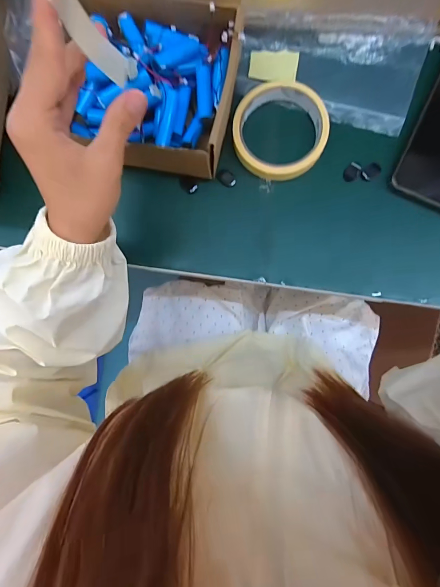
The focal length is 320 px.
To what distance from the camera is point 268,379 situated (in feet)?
1.386

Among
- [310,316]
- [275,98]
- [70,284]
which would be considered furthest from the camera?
[310,316]

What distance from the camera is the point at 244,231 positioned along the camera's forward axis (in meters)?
0.336

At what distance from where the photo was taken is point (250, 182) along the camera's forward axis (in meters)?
0.326

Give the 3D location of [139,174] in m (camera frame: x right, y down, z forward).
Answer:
(-0.086, -0.128, 0.339)

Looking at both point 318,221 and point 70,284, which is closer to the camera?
point 70,284

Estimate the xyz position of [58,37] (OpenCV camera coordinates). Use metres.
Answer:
(-0.089, -0.141, 0.174)

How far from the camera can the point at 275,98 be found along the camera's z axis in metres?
0.324

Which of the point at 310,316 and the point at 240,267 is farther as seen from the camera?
the point at 310,316

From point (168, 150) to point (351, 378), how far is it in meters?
0.379

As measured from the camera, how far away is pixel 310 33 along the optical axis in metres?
0.330

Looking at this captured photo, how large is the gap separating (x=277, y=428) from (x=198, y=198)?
0.237 metres

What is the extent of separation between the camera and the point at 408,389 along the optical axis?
0.692 feet

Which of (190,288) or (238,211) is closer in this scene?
(238,211)

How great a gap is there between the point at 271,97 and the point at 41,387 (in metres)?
0.366

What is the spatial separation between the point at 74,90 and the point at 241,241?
193mm

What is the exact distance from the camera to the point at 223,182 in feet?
1.069

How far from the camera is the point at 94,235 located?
0.758 ft

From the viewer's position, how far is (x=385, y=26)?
1.040 ft

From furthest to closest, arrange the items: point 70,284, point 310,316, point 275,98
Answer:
point 310,316 → point 275,98 → point 70,284

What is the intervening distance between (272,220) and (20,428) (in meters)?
0.293

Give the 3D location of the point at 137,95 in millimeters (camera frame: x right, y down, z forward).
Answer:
(-54, -129, 205)

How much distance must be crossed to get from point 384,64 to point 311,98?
93mm
